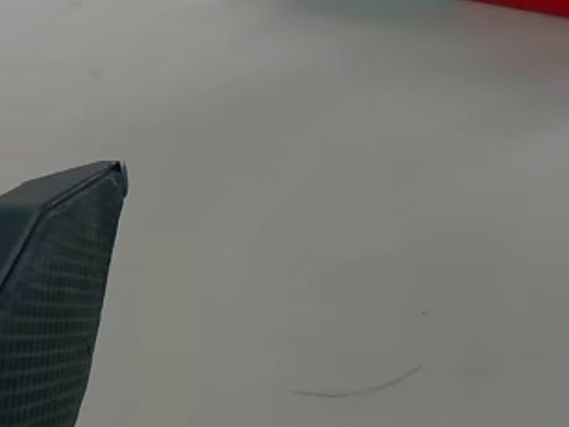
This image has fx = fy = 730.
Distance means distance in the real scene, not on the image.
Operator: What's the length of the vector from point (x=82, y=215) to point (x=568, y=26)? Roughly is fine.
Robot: They're about 24 cm apart.
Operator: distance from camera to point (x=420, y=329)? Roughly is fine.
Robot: Around 18 cm.
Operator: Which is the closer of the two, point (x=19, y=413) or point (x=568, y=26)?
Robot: It looks like point (x=19, y=413) is nearer.
